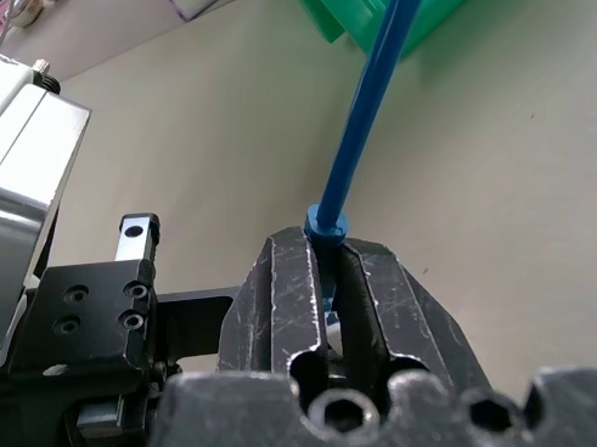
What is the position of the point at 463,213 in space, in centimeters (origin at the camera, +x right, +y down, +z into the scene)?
(5.4, -0.3, 15.6)

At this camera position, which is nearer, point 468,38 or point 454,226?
point 454,226

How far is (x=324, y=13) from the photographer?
0.211m

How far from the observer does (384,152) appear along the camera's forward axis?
0.188 m

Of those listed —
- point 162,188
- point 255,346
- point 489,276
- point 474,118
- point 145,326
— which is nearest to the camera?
point 255,346

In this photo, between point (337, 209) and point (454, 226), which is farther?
point (454, 226)

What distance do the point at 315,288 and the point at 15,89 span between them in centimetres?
7.0

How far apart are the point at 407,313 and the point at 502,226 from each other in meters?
0.090

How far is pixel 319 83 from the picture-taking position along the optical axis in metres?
0.226

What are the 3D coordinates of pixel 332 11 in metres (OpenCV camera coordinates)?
(0.012, -0.075, 0.170)

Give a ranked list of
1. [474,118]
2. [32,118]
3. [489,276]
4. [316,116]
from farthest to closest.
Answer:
[316,116]
[474,118]
[489,276]
[32,118]

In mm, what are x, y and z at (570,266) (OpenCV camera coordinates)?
(75, 12, 130)

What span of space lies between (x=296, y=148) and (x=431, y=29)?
74mm

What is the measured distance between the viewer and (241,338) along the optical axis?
67 millimetres

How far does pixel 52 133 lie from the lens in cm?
9.0

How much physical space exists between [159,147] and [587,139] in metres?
0.218

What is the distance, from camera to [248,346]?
6.5cm

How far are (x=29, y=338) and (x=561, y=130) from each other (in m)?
0.161

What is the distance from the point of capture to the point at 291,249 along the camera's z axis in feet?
0.285

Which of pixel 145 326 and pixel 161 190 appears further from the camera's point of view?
pixel 161 190

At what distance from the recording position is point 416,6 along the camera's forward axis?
0.070 m

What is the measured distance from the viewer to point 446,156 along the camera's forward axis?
17.1 cm

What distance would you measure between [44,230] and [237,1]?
26.7cm
